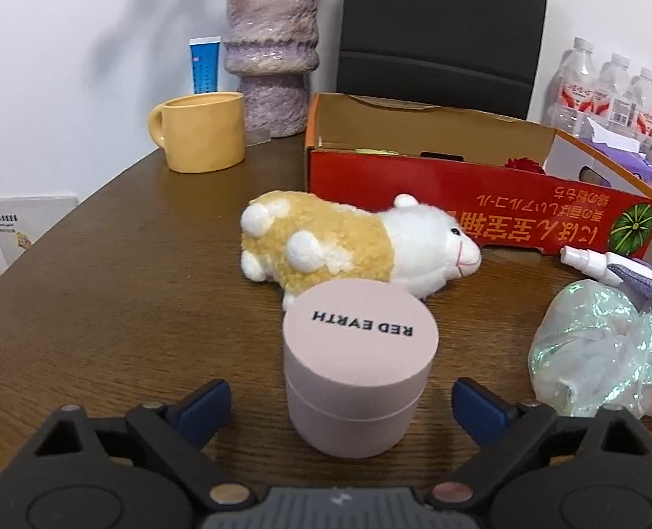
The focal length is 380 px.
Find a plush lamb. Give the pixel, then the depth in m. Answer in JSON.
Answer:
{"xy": [346, 247], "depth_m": 0.169}

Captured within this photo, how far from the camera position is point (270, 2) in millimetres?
389

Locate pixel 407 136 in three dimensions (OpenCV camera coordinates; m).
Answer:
(0.099, -0.159, 0.444)

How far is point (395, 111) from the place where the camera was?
429mm

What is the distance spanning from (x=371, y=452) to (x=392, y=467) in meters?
0.011

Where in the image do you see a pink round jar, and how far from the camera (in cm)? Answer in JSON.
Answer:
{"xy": [359, 370], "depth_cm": 11.5}

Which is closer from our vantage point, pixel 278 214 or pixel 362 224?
pixel 362 224

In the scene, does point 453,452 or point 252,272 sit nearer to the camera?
point 453,452

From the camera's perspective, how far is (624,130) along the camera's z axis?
0.449m

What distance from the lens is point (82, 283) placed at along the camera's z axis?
0.743 ft

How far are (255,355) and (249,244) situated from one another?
67 mm

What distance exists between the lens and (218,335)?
19.4 cm

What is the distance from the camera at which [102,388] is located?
158 millimetres

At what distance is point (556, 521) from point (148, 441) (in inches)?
3.30

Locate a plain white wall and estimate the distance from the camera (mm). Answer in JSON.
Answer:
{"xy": [66, 49], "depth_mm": 541}

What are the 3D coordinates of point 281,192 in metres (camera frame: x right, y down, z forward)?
(-0.026, -0.041, 0.217)

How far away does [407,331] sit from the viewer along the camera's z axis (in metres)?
0.128

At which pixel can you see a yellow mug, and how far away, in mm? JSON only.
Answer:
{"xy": [203, 130], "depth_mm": 367}

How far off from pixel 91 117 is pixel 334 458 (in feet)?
2.559

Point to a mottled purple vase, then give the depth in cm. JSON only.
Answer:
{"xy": [272, 49], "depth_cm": 42.6}

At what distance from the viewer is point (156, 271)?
0.240 meters

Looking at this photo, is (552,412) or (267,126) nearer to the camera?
(552,412)
